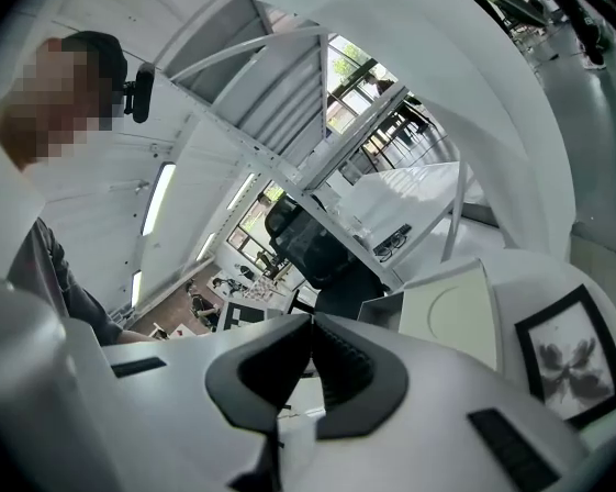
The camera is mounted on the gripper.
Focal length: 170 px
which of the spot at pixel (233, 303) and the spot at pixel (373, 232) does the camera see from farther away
The spot at pixel (373, 232).
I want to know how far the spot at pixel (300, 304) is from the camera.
43.0 inches.
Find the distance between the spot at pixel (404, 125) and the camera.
106.8 inches.
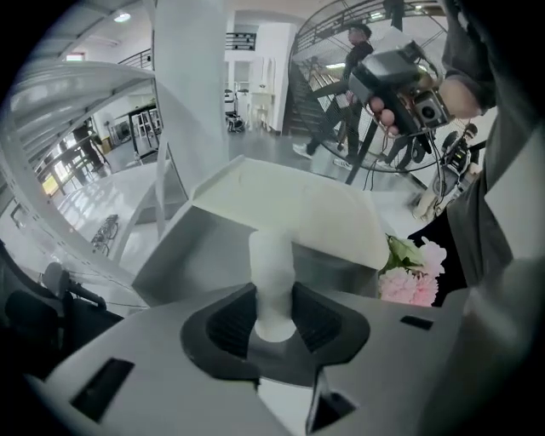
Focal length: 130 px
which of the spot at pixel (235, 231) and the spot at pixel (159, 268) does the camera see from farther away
The spot at pixel (235, 231).
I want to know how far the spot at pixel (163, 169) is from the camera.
16.2 inches.
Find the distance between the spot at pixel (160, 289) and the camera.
4.6 inches.
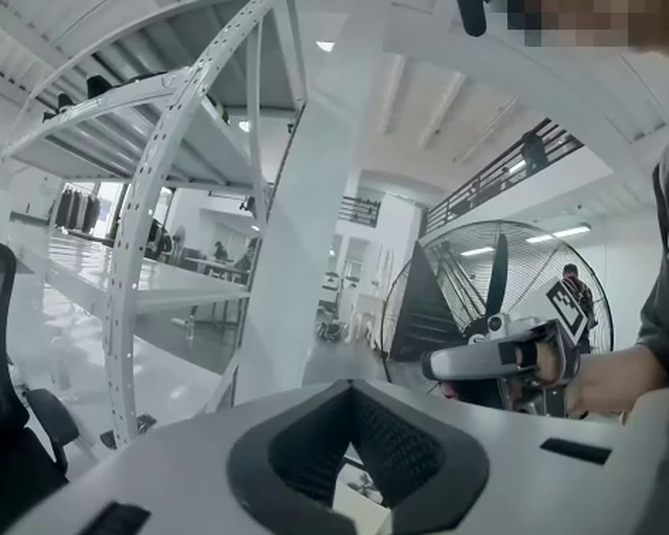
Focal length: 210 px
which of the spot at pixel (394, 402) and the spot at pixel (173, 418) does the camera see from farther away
The spot at pixel (173, 418).
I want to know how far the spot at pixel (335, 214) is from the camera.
28.2 inches.
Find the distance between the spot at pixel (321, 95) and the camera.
29.3 inches.
